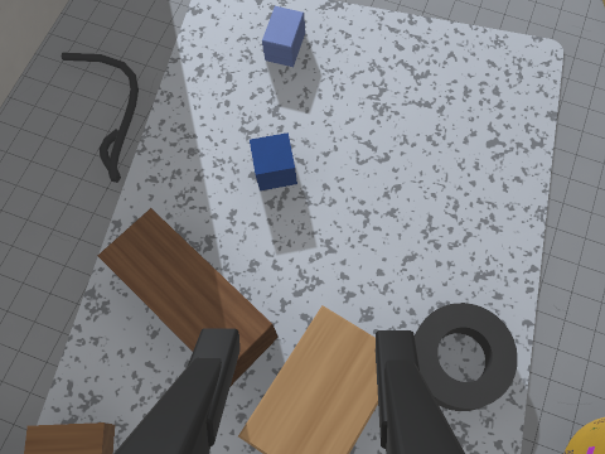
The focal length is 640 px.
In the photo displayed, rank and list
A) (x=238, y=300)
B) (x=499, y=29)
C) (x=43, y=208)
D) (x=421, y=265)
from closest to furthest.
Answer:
1. (x=238, y=300)
2. (x=421, y=265)
3. (x=43, y=208)
4. (x=499, y=29)

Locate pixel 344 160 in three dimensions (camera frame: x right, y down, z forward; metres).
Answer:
(0.029, -0.045, 0.441)

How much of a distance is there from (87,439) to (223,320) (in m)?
0.100

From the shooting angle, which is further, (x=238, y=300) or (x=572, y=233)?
(x=572, y=233)

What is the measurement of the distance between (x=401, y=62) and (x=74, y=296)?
27.6 cm

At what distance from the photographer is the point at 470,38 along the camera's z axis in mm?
472

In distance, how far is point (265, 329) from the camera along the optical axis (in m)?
0.363

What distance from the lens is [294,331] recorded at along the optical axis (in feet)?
1.318

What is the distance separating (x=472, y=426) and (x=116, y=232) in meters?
0.256

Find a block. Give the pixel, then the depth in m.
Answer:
(319, 392), 0.358 m

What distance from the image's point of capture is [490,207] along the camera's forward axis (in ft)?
1.390

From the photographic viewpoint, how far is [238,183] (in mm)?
439

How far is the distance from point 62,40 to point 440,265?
32.1cm

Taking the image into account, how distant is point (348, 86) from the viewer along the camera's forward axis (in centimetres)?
46.2

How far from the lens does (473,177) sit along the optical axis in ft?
1.418

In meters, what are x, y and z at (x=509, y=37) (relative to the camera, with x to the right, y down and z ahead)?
(0.154, -0.141, 0.470)

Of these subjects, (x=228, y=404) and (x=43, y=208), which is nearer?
(x=228, y=404)

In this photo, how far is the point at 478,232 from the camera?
1.372 ft
